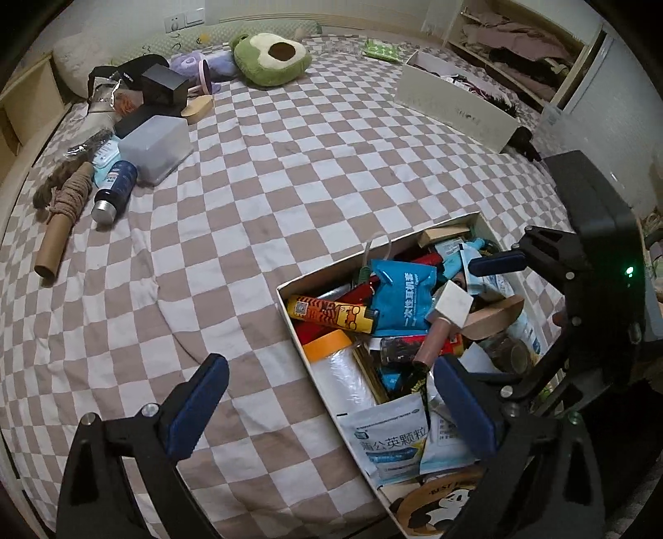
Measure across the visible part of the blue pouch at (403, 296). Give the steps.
Physical size ≈ 6.4 cm
Endpoints: (403, 262), (403, 335)
Size in pixels = 335 - 262 = 73 px
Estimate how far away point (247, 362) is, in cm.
21.6
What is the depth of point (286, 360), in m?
0.223
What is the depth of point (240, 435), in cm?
18.3
